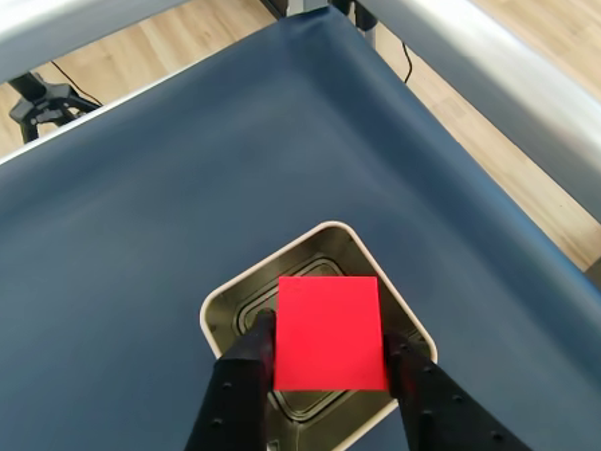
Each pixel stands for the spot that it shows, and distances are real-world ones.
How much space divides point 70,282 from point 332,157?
0.636 ft

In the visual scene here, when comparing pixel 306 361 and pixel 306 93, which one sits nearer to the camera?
pixel 306 361

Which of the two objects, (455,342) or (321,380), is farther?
(455,342)

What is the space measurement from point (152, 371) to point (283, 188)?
141 mm

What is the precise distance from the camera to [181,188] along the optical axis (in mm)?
237

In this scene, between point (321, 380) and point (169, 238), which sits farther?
point (169, 238)

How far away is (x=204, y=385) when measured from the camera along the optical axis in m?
0.207

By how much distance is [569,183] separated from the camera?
0.541 feet

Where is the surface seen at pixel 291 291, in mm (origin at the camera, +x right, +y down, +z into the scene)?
(-3, 25, 125)

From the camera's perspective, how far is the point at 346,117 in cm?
24.8

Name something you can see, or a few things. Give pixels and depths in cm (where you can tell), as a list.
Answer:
- silver metal rail (497, 58): 16.3 cm
- red cube (328, 332)
- container (230, 299)

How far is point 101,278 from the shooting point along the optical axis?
0.731 feet

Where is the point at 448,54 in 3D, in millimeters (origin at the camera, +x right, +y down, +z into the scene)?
(84, -96, 177)

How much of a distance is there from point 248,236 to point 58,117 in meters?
0.422

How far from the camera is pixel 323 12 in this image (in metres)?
0.269

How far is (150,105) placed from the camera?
25.1cm

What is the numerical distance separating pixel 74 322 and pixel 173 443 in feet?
0.315

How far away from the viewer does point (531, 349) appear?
20.6 cm
